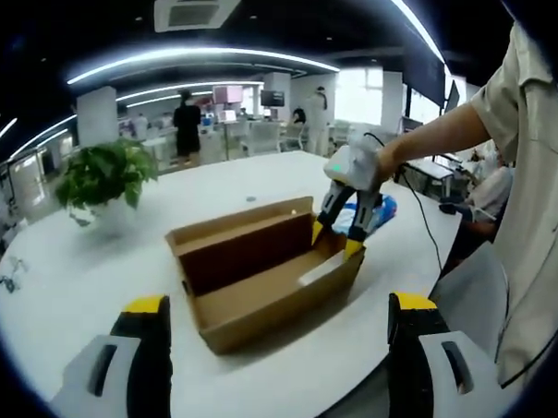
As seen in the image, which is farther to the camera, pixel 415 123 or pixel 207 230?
pixel 415 123

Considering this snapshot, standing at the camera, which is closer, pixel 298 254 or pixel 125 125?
pixel 298 254

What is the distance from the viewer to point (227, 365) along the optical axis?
0.205 m

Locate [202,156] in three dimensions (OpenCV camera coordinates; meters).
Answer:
(-1.222, -0.845, 2.887)

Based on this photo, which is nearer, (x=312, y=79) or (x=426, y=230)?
(x=426, y=230)

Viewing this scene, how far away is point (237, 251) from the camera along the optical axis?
0.352 meters

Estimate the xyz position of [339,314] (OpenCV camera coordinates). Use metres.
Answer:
(0.104, 0.180, 0.288)

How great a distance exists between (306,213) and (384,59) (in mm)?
5147

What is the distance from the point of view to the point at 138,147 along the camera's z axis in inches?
19.13

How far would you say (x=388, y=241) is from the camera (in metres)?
0.462

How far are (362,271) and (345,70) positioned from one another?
615.7 cm

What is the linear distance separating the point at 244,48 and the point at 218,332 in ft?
15.915

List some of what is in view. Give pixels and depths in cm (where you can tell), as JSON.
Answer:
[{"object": "shoe box", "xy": [265, 273], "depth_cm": 37.8}, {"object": "potted plant", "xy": [104, 175]}, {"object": "white table", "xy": [87, 277]}]

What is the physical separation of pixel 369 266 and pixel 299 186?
0.466 metres

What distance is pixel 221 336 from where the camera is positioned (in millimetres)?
198

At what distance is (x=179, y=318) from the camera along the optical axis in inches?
10.55

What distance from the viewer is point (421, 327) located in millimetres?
59

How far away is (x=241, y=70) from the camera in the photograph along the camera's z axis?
16.406 feet
